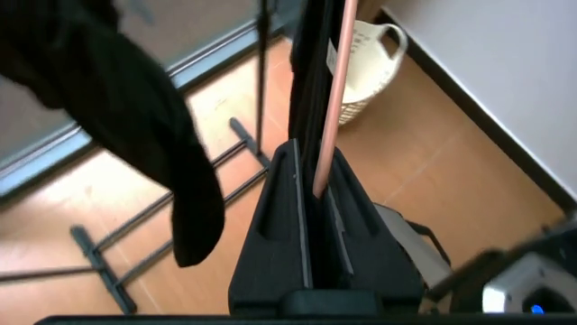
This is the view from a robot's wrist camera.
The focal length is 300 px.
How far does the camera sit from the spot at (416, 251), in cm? 101.8cm.
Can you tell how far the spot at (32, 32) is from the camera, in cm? 18.6cm.
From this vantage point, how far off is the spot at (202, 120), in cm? 137.2cm.
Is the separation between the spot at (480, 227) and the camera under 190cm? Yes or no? Yes.
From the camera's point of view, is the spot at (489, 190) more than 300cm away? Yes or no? No.
